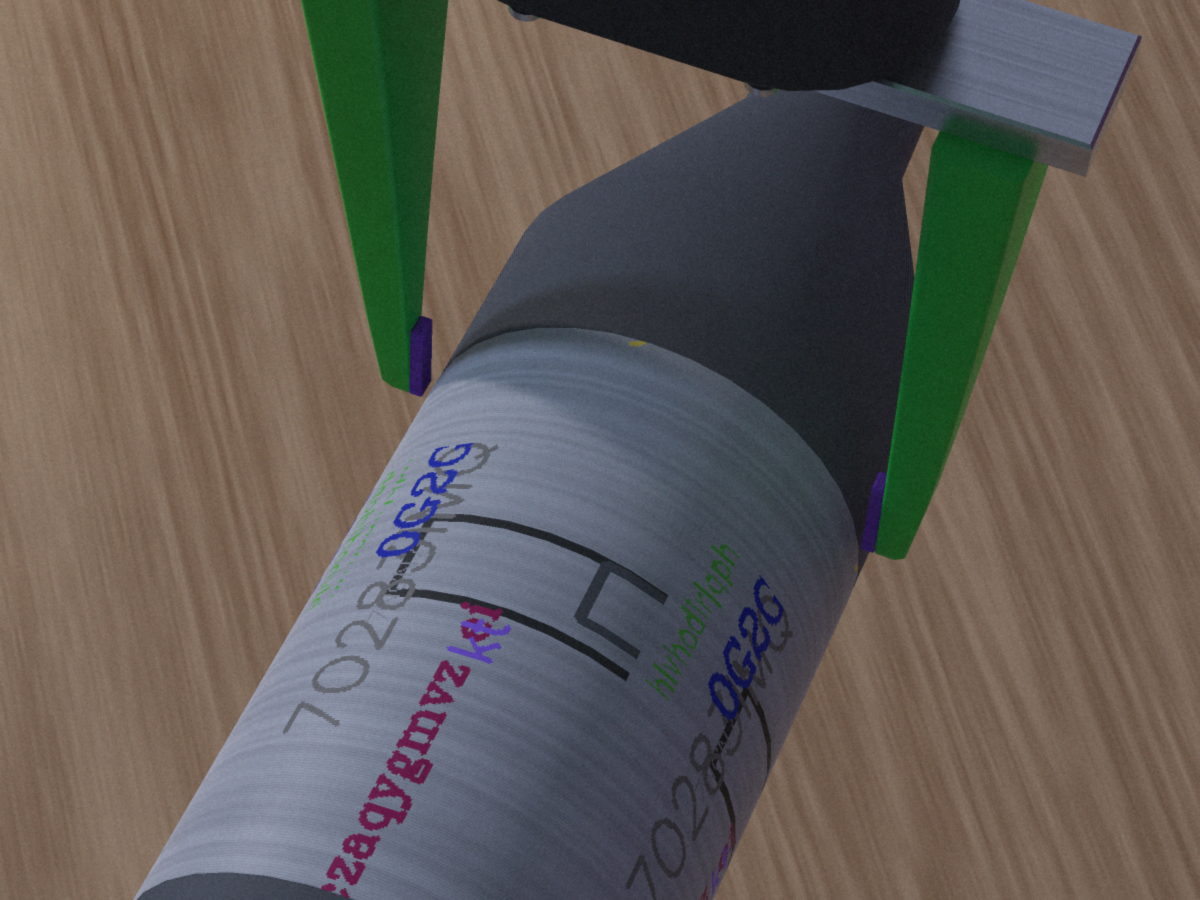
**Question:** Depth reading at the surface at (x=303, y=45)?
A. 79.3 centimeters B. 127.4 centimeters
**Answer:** A

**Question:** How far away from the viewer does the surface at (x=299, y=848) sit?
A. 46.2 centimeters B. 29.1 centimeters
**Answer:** A

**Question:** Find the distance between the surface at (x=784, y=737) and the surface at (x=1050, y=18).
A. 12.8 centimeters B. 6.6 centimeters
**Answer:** A

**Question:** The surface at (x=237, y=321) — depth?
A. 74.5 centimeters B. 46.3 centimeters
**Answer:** A

